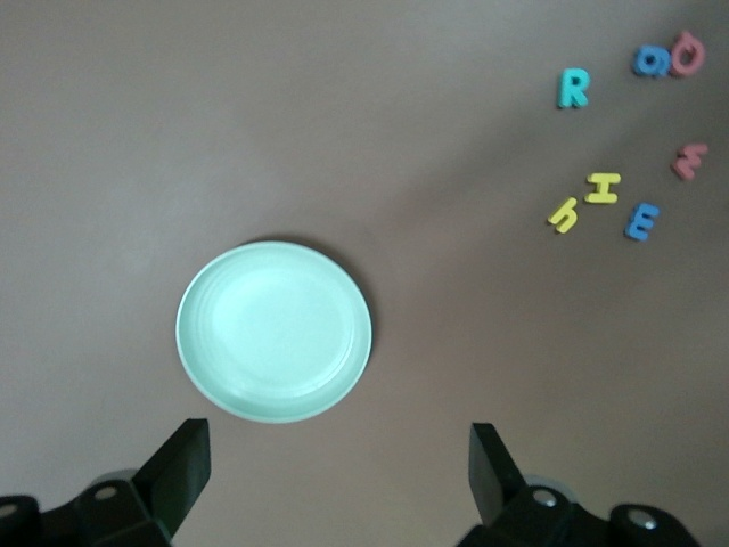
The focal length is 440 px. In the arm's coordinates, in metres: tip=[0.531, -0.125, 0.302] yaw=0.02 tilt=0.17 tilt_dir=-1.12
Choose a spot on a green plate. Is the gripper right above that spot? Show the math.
Green plate: at (275, 325)
Going straight down, the gripper lands at: (337, 272)
Offset right in the picture ≈ -0.069 m
Offset up in the picture ≈ -0.061 m
Picture right, in the arm's axes = (cos(yaw), sin(yaw)) = (cos(0.02), sin(0.02)) = (1.000, 0.020)
Picture up, in the arm's axes = (-sin(yaw), cos(yaw)) = (-0.020, 1.000)
Move = offset right · picture right + offset up · picture up = -0.069 · (1.000, 0.020) + (-0.061) · (-0.020, 1.000) = (-0.068, -0.062) m
Goal = tip + move = (0.531, -0.125) + (-0.068, -0.062) = (0.463, -0.187) m
Length of the move = √((-0.068)² + (-0.062)²) = 0.092 m
Lined up (within 0.02 m)? 0.092 ≥ 0.02, so no
